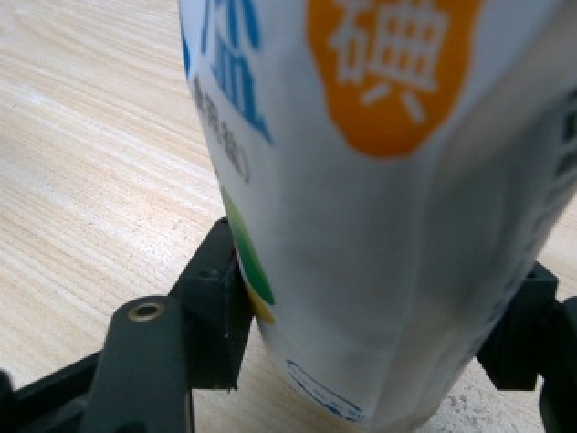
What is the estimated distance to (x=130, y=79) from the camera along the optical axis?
220mm

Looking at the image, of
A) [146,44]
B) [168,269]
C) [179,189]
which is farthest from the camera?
[146,44]

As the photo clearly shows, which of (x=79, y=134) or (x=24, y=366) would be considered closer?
(x=24, y=366)

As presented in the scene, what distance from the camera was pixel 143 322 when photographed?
0.067 meters

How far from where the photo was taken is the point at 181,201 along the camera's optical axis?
0.525ft

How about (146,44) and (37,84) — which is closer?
(37,84)

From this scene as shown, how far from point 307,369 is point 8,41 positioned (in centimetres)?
27.0

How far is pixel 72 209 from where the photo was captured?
0.156m

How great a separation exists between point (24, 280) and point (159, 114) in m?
0.098

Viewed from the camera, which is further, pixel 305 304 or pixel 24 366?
pixel 24 366

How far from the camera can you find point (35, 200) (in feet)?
0.519

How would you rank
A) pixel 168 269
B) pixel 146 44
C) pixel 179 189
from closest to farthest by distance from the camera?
pixel 168 269
pixel 179 189
pixel 146 44

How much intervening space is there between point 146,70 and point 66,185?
0.307ft

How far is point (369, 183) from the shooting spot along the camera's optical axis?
4.2 cm

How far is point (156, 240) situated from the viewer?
147mm

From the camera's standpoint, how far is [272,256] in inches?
2.29

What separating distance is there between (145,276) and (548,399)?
0.386 feet

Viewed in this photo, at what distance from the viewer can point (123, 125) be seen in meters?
0.192

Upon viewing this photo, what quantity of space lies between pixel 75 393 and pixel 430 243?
6.1 cm

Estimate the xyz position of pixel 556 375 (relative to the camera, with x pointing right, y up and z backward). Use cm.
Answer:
(4.7, -2.8, -6.6)

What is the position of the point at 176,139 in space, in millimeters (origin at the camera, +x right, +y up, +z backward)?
(-51, 35, -186)

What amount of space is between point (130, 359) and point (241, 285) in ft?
0.090

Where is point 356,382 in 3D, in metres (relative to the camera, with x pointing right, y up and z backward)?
(0.012, -0.030, -0.070)
